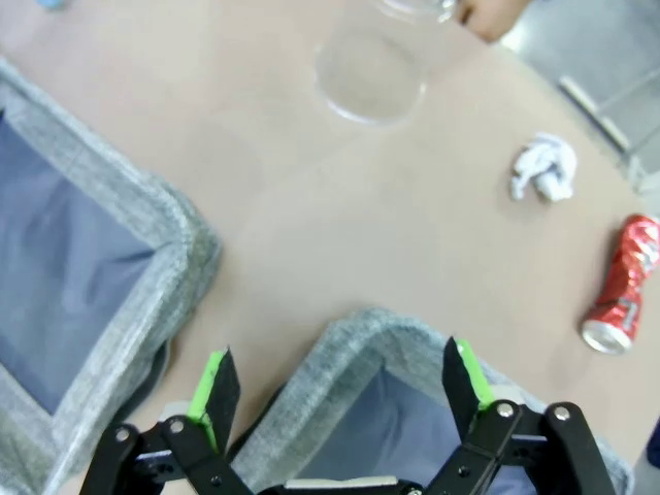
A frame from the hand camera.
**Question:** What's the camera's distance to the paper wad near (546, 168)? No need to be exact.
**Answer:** 26 cm

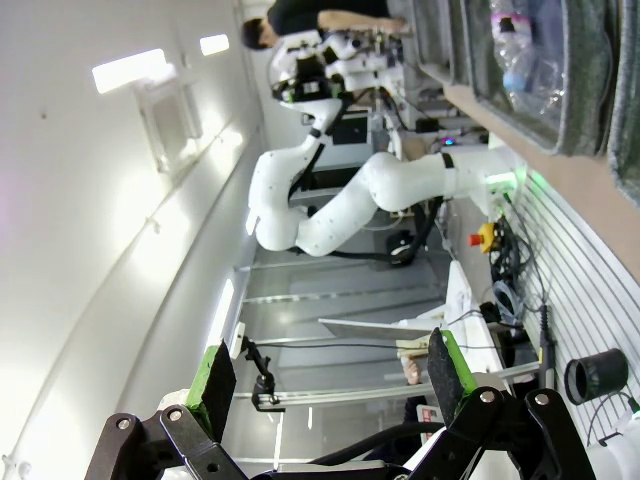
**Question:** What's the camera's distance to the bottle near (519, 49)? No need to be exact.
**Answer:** 40 cm

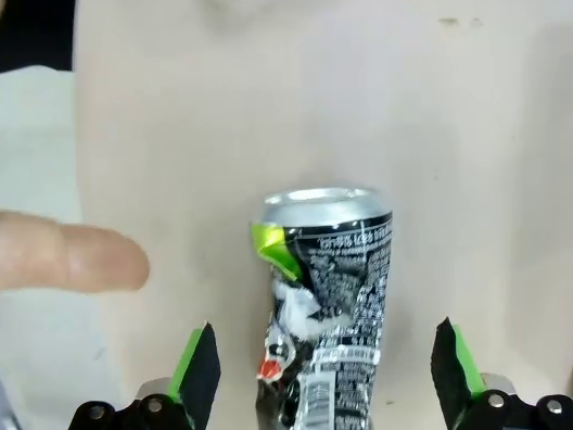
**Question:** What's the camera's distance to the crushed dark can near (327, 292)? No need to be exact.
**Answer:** 13 cm

